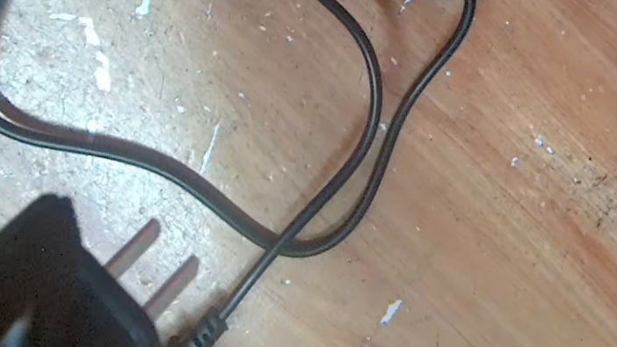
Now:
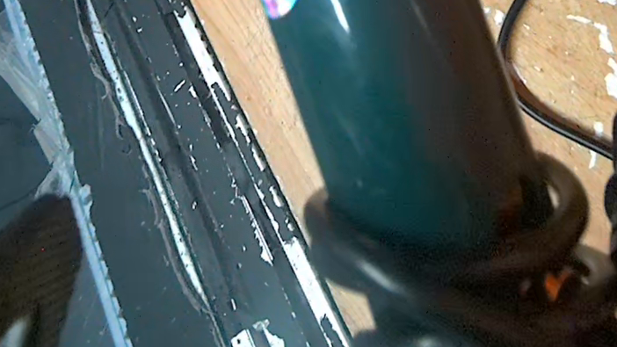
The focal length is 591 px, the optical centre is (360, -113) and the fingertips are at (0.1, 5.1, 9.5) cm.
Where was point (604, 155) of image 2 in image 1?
[99, 156]
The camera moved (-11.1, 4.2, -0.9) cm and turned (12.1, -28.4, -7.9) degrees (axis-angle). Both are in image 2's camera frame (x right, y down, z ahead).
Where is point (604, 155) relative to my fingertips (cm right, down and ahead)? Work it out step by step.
Match in image 1: (99, 156)
Lens distortion: small
With the camera's turn undone = (99, 156) rotated by (-12.1, 28.4, 7.9) degrees = (353, 266)
Disparity in x = 353 - 604 = -251 px
Pixels from centre = 353 - 360 = -7 px
Depth = (focal length * move right - pixels from centre * move ahead) / disparity = (591 * (-11.1) - (-7) * (-0.9)) / (-251) = (-6560.1 - 6.3) / (-251) = -6566.4 / (-251) = 26.2 cm
Right of the camera ≈ 10.8 cm
Down from the camera ≈ 11.1 cm
From the fingertips = (right, down, depth) - fingertips = (10.8, 11.1, 26.2) - (0.1, 5.1, 9.5) = (10.7, 6.0, 16.7) cm
If I closed now, would that point be between the fingertips? no
